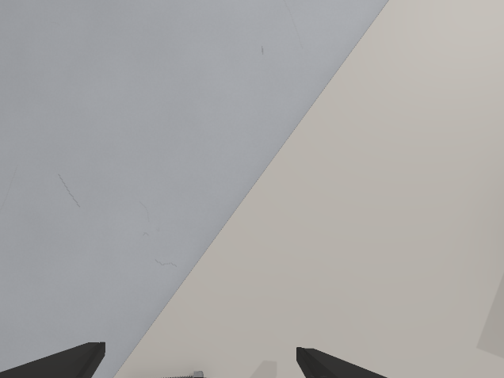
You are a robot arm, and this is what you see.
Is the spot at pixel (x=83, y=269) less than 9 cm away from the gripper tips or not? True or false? true
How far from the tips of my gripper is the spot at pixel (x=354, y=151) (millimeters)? 101 mm
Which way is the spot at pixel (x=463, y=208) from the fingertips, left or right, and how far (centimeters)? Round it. 11 cm to the right
